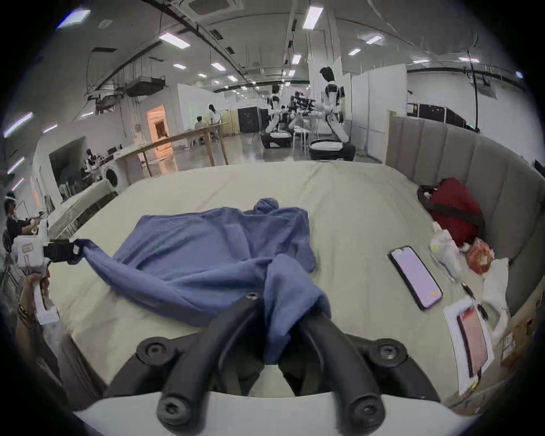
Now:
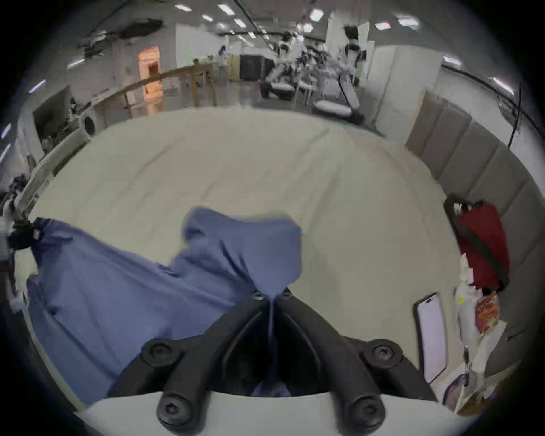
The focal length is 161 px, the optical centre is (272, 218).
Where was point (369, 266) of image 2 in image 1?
[349, 238]
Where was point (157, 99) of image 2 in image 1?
[167, 155]
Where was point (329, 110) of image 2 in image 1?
[323, 149]
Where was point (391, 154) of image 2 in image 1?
[370, 175]
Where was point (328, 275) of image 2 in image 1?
[325, 243]
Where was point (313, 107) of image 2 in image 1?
[310, 149]
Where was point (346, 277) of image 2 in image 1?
[335, 243]
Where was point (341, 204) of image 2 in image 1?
[329, 212]
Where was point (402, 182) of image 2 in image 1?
[376, 192]
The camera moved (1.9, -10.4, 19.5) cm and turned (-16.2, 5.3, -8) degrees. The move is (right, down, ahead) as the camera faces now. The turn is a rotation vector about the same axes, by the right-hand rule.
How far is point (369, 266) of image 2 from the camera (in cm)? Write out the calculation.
Match in image 1: (349, 238)
Lens distortion: too large to triangulate
Estimated depth: about 19.8 cm
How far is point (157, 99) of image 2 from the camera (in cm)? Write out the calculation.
Match in image 1: (167, 155)
Lens distortion: too large to triangulate
Estimated depth: about 382.4 cm
